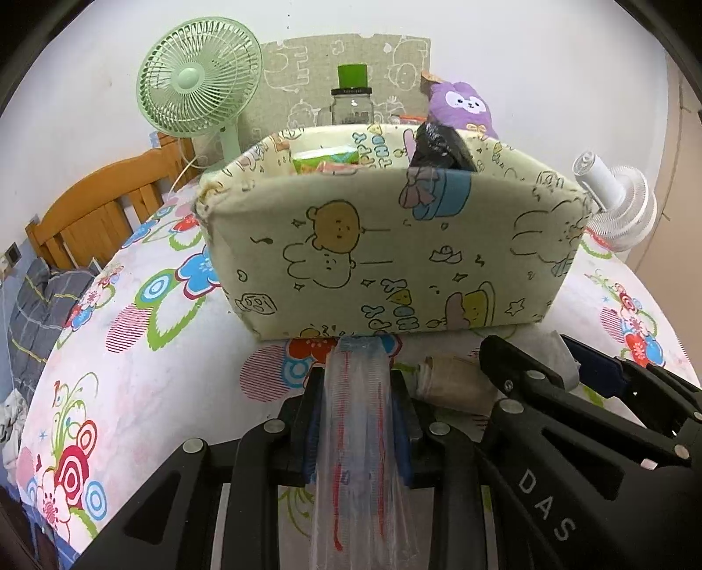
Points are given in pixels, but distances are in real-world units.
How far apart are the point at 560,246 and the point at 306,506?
0.582ft

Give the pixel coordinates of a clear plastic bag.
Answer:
(358, 439)

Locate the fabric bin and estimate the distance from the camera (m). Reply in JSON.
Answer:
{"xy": [386, 254], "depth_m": 0.111}

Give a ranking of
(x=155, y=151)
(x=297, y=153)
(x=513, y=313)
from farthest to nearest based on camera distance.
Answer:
(x=155, y=151), (x=297, y=153), (x=513, y=313)

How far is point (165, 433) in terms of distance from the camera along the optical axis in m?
0.12

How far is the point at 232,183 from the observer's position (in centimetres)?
11.9

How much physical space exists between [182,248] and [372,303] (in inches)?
9.68

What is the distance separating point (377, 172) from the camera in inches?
3.45

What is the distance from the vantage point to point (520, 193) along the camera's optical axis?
9.0 centimetres

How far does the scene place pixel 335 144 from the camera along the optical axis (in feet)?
0.66

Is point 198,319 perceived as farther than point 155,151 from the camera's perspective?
No

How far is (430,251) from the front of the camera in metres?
0.11

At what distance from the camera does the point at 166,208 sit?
1.210ft

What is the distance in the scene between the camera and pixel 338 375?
11.0cm

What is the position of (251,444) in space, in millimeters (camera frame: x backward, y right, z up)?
(-68, -30, -41)

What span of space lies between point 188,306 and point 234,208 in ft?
0.46

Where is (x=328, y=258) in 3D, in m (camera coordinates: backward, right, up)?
(-0.112, -0.011, 0.020)

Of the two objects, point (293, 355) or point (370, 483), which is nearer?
point (370, 483)

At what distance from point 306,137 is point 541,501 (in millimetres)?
258

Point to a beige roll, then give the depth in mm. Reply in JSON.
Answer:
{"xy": [452, 382], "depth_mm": 111}
